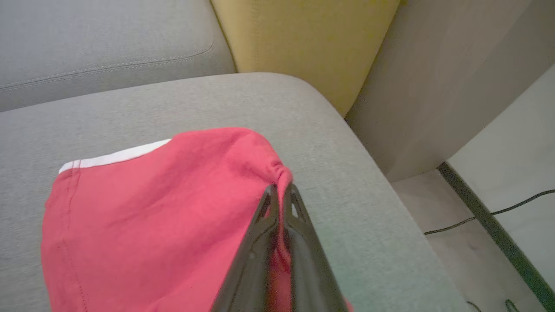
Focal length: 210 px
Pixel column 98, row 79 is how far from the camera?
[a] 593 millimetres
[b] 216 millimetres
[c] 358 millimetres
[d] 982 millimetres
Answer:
[c] 358 millimetres
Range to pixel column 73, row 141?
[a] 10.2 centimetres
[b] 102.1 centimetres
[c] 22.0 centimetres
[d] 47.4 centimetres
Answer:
[c] 22.0 centimetres
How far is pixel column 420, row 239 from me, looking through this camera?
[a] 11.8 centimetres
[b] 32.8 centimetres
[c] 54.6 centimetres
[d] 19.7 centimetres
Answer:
[d] 19.7 centimetres
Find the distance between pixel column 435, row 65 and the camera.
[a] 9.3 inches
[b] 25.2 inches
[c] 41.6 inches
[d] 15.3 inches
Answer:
[d] 15.3 inches
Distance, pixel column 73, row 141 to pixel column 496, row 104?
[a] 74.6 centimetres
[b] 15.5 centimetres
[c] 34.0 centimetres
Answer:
[a] 74.6 centimetres
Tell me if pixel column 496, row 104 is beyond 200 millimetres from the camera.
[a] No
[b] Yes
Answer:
[b] Yes
